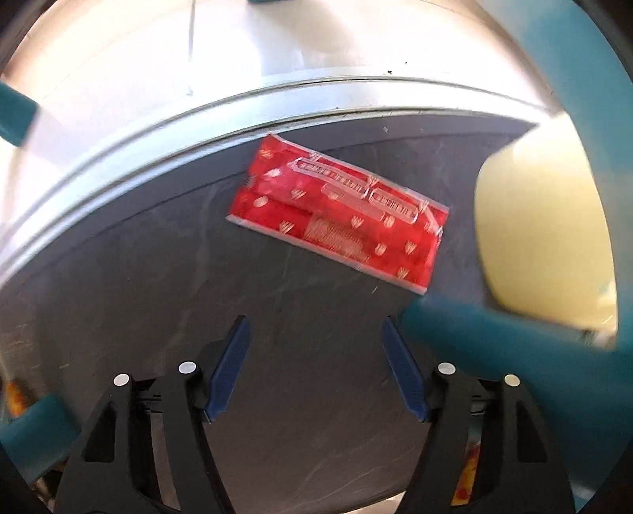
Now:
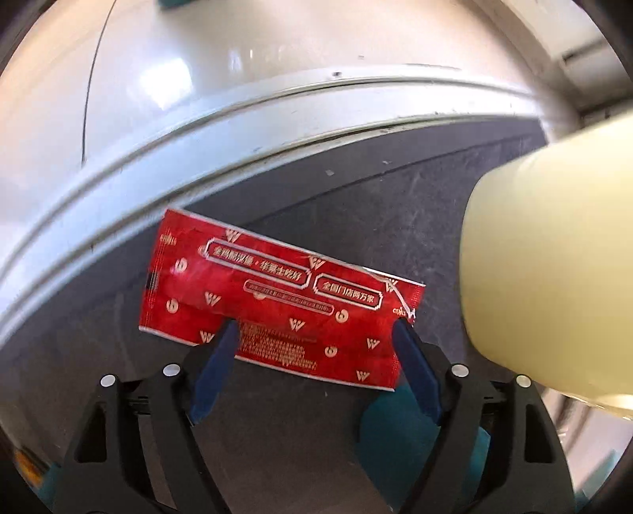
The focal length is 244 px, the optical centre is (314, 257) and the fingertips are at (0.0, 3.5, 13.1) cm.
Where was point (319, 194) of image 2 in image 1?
[376, 141]
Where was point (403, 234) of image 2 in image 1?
[433, 176]
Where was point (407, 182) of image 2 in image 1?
[435, 145]
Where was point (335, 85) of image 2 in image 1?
[389, 78]
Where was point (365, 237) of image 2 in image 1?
[407, 173]
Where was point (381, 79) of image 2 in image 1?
[420, 79]
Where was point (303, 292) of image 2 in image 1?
[362, 200]
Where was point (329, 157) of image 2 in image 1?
[385, 120]
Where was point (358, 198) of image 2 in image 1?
[402, 149]
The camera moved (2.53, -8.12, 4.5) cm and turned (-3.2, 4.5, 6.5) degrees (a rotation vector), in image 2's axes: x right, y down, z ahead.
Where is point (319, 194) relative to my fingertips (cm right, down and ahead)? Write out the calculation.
In image 1: (376, 141)
Lens distortion: too large to triangulate
Depth by eye ≈ 15.0 cm
Right of the camera = (x - centre x) · depth / focal length = (319 - 314) · 15.0 / 244 = 0.3 cm
Down from the camera = (y - centre y) · depth / focal length = (194 - 257) · 15.0 / 244 = -3.9 cm
From the fingertips = (right, down, depth) - fingertips = (0.3, -3.9, 15.0) - (0.0, 3.5, 13.1) = (0.3, -7.4, 1.9) cm
Would closing now pinch that exact spot? no
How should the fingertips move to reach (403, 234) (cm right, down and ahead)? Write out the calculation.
In image 1: (433, 176)
Lens distortion: too large to triangulate
Depth by eye ≈ 15.8 cm
Right of the camera ≈ 6.1 cm
Down from the camera ≈ -1.5 cm
From the fingertips = (right, down, depth) - fingertips = (6.1, -1.5, 15.8) - (0.0, 3.5, 13.1) = (6.1, -5.0, 2.7) cm
Would closing now pinch that exact spot? no
